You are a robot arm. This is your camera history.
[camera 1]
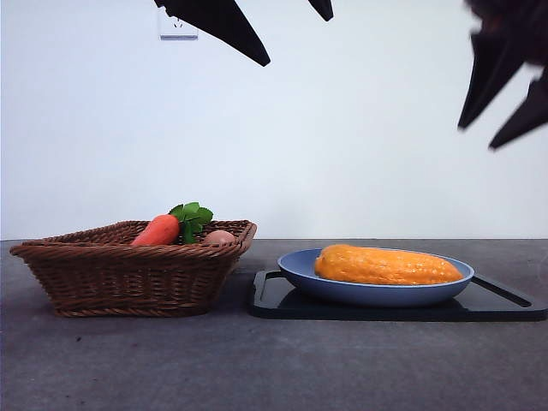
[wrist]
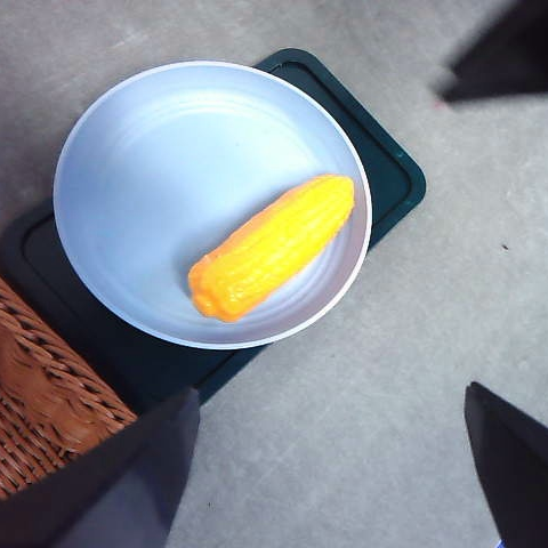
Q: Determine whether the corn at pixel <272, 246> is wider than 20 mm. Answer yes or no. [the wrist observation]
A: Yes.
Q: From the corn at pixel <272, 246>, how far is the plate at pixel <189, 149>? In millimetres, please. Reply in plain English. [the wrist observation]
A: The distance from the corn at pixel <272, 246> to the plate at pixel <189, 149> is 106 mm.
